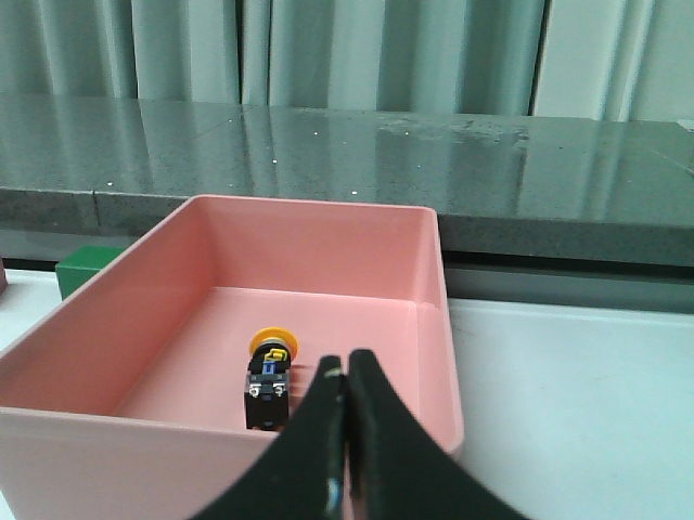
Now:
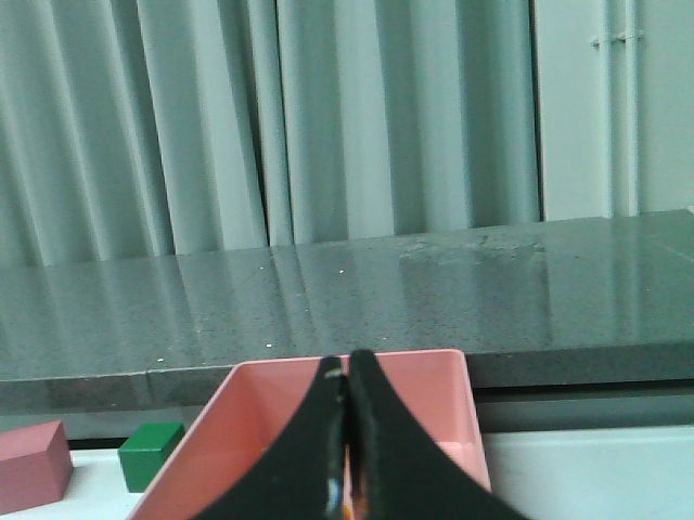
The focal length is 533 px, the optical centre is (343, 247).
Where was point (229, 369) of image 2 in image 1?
[183, 200]
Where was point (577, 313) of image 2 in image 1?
[555, 192]
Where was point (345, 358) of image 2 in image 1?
[311, 202]
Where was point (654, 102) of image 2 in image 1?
[670, 0]
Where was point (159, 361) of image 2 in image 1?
[109, 184]
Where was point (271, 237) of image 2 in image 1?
[244, 96]
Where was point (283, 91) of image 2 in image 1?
out of view
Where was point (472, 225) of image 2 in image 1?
[458, 111]
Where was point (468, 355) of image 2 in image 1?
[440, 216]
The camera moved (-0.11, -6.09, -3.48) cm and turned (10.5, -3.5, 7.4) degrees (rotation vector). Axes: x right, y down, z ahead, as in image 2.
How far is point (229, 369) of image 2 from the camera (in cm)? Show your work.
Same point in image 1: (183, 200)
Lens distortion: small
Corrected for the turn = (183, 200) rotated by (-10.5, 3.5, -7.4) degrees = (219, 316)
Shift in y = 316 - 369 = -53 px
Pixels from centre = 316 - 247 = 69 px
Depth = (focal length * move down - pixels from centre * move ahead) / shift = (533 * (-6.09) - 69 * (-3.48)) / (-53) = (-3245.97 - (-240.12)) / (-53) = -3005.85 / (-53) = 56.7 cm
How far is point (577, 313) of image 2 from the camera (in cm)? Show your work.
Same point in image 1: (555, 192)
Lens distortion: small
Corrected for the turn = (555, 192) rotated by (-10.5, 3.5, -7.4) degrees = (589, 260)
Shift in y = 260 - 313 = -53 px
Pixels from centre = 260 - 247 = 13 px
Depth = (focal length * move down - pixels from centre * move ahead) / shift = (533 * (-6.09) - 13 * (-3.48)) / (-53) = (-3245.97 - (-45.24)) / (-53) = -3200.73 / (-53) = 60.4 cm
